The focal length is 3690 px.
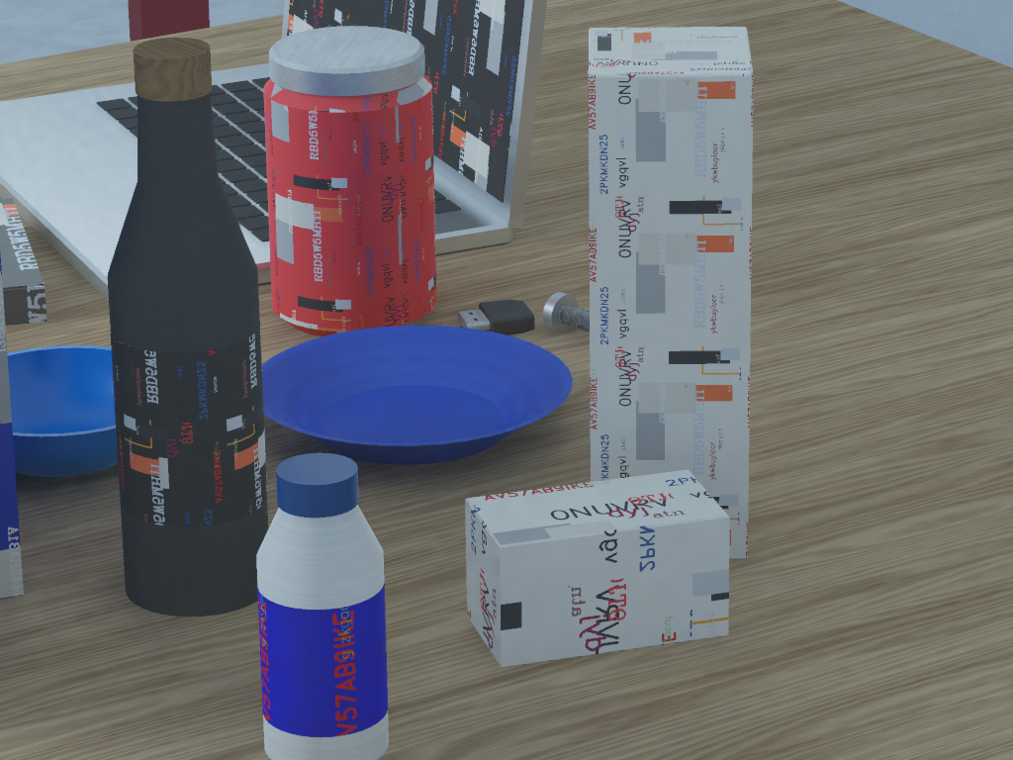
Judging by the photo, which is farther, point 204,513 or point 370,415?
point 370,415

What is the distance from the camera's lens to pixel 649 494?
4.842ft

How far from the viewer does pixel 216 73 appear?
2157mm

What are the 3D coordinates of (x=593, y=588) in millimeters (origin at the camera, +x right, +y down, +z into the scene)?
(34, 82, 1450)

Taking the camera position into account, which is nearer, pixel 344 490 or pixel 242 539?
pixel 344 490

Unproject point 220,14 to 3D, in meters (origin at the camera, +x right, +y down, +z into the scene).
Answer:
(-0.433, -0.553, 5.579)

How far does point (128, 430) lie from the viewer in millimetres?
1480

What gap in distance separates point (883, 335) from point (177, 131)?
1.539 ft

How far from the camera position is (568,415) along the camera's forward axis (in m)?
1.694

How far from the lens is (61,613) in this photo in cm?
150.4

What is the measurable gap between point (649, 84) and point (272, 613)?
10.71 inches

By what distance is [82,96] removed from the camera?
2.119 m

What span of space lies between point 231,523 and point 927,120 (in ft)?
2.393

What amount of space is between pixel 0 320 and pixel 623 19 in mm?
888

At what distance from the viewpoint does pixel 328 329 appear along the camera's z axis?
178.1 cm

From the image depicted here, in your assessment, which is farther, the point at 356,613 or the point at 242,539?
the point at 242,539

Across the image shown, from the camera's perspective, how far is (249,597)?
4.946 feet
